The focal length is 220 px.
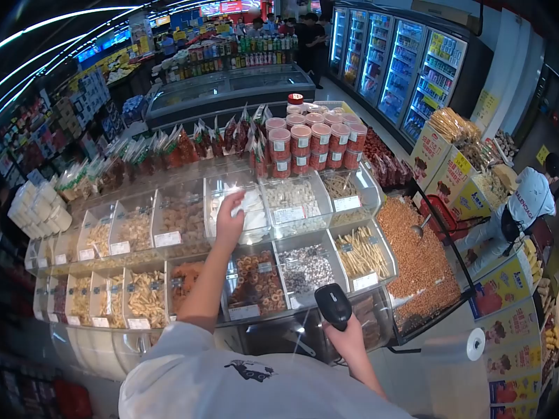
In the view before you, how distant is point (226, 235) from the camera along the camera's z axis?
499mm

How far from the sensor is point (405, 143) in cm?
252.6

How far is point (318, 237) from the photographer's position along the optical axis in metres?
0.818

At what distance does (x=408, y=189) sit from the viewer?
1224mm

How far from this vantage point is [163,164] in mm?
741

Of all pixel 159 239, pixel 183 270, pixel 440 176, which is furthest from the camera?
pixel 440 176

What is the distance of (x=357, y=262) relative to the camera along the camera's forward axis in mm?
733

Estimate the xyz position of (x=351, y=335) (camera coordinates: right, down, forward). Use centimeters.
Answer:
(14.8, 25.8, 37.1)

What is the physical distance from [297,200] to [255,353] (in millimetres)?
699

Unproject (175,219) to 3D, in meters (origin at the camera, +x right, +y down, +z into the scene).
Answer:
(-0.389, 0.035, 0.737)

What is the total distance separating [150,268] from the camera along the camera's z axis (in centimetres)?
71.7

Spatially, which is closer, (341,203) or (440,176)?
(341,203)

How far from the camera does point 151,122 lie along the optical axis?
2.192 metres

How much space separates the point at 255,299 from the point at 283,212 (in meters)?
0.305

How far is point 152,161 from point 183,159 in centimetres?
13.3

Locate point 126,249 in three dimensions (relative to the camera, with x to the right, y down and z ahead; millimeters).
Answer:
(-517, 131, 581)

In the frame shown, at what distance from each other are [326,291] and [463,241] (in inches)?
67.81

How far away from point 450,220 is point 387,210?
1.172 metres

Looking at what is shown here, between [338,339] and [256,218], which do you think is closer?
[338,339]

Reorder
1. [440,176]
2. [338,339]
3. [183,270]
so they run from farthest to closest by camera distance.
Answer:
1. [440,176]
2. [183,270]
3. [338,339]

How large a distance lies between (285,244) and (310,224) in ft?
0.477

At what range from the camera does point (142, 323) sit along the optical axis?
54.3 centimetres

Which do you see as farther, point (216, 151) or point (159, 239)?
point (216, 151)
